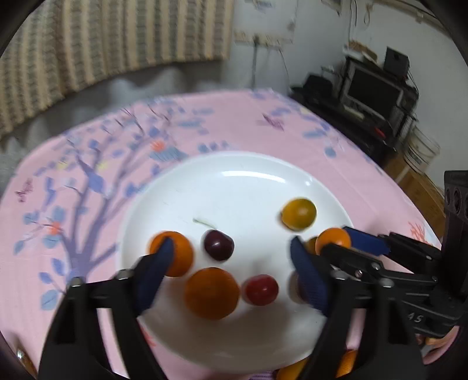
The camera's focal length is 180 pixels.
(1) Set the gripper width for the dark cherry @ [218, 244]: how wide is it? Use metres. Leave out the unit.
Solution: 0.030
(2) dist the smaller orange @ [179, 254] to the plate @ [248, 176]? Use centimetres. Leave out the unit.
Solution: 14.4
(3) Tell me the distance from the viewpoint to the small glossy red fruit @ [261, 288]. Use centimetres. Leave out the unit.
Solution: 12.8
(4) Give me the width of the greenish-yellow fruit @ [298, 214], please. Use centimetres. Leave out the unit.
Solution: 4.1
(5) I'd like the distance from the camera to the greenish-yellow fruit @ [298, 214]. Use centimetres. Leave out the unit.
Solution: 18.3
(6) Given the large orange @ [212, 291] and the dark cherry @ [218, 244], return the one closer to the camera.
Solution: large orange
